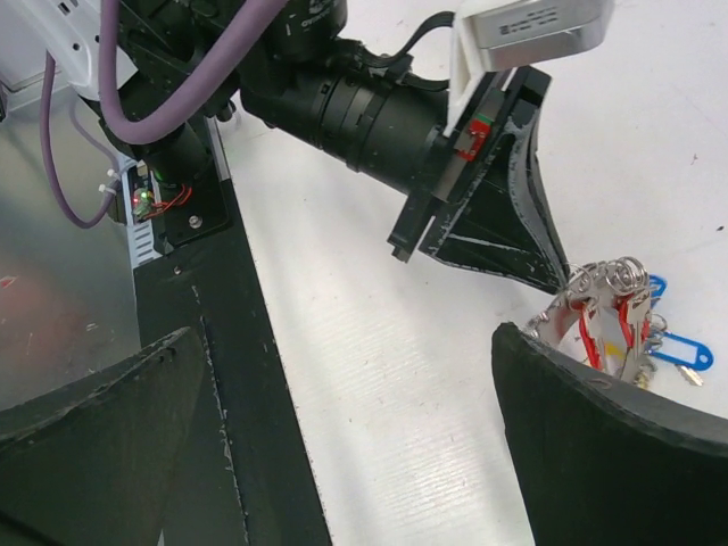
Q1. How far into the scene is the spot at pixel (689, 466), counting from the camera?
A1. 0.063 m

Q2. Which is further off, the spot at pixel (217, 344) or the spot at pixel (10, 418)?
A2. the spot at pixel (217, 344)

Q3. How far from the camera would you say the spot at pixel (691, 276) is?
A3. 0.394 m

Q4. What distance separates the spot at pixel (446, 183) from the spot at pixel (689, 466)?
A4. 0.182 m

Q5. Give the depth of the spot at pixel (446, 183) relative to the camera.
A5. 0.232 m

